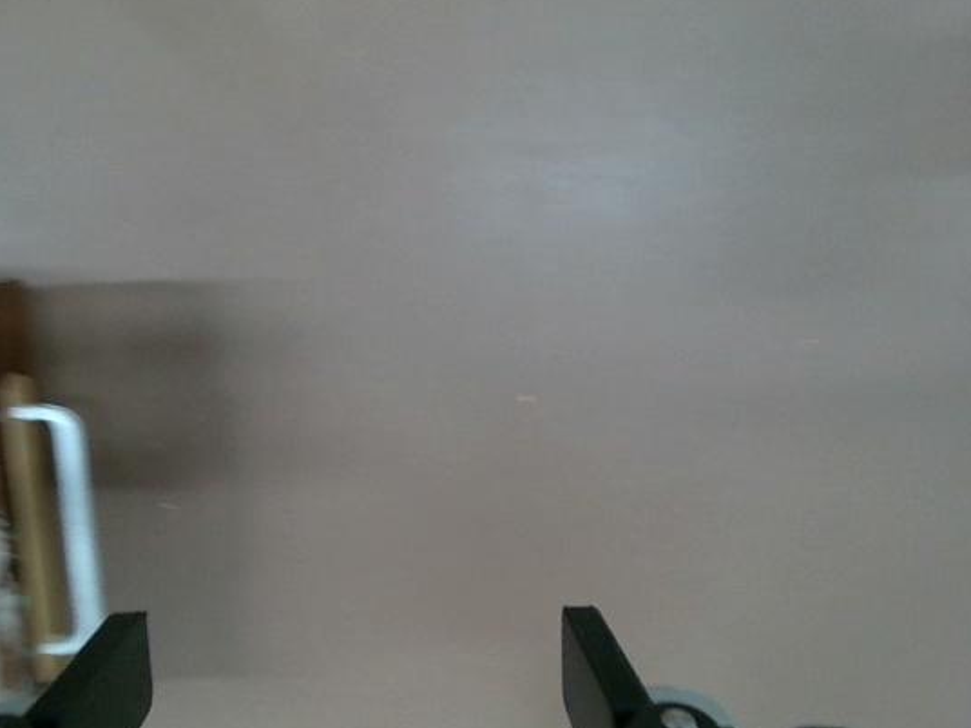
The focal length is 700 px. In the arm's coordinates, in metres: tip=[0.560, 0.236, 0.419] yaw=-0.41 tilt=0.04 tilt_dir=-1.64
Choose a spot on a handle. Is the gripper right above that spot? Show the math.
Handle: pixel (69, 446)
Spot straight below the gripper: (377, 359)
Offset right in the picture ≈ -0.191 m
Offset up in the picture ≈ -0.032 m
Picture right, in the arm's axes = (cos(yaw), sin(yaw)) = (cos(-0.41), sin(-0.41)) = (0.917, -0.399)
Picture up, in the arm's axes = (-sin(yaw), cos(yaw)) = (0.399, 0.917)
Move = offset right * picture right + offset up * picture up = -0.191 * (0.917, -0.399) + (-0.032) * (0.399, 0.917) = (-0.188, 0.047) m
New position = tip + move = (0.560, 0.236) + (-0.188, 0.047) = (0.372, 0.283) m
Length of the move = sqrt((-0.188)^2 + 0.047^2) = 0.194 m
Lined up (within 0.02 m)? 0.194 >= 0.02, so no
